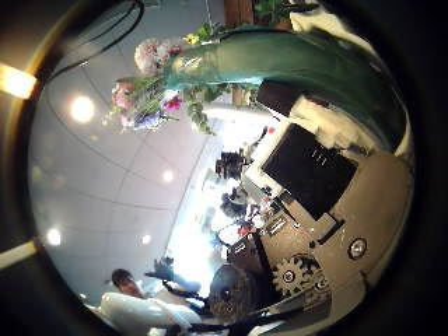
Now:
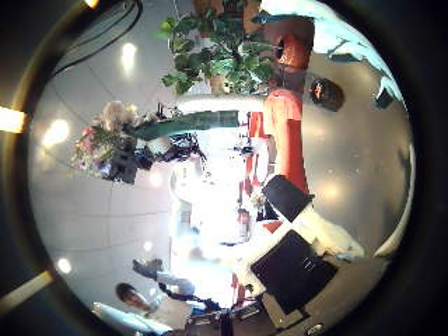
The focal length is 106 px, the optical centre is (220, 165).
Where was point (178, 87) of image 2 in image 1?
[207, 94]
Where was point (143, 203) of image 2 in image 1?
[152, 197]
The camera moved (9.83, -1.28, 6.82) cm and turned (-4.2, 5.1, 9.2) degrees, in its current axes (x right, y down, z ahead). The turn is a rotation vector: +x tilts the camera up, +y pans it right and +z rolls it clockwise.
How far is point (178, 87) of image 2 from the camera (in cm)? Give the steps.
In image 1: (207, 94)
Lens distortion: too large to triangulate
Estimated depth ≈ 117.9 cm
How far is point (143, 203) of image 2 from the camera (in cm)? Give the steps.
In image 1: (152, 197)
Lens distortion: too large to triangulate
Estimated depth ≈ 183.2 cm
